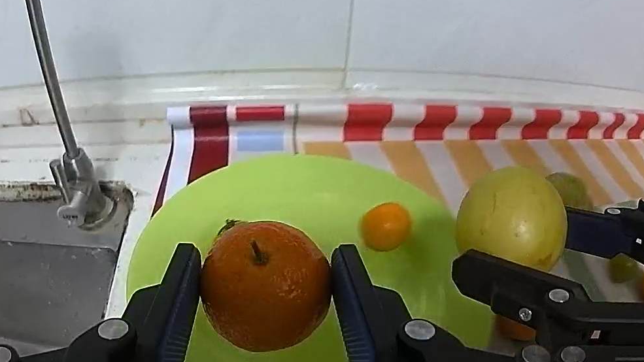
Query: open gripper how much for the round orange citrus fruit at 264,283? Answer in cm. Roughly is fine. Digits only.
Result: 4
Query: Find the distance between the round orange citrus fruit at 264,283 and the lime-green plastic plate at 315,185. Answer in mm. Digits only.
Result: 197
